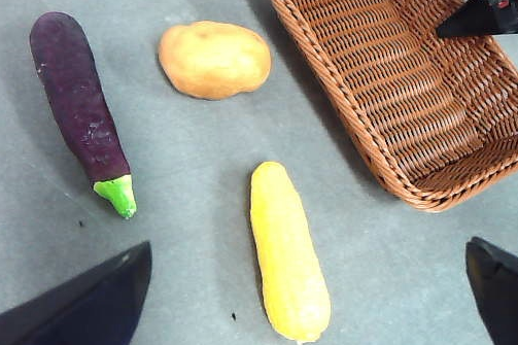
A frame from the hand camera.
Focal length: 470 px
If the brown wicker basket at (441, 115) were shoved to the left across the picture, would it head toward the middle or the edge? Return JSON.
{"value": "the middle"}
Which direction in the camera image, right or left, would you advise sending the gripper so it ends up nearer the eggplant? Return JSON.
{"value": "left"}
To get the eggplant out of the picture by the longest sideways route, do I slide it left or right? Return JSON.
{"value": "right"}
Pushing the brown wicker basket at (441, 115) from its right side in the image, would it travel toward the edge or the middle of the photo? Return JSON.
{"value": "the middle"}
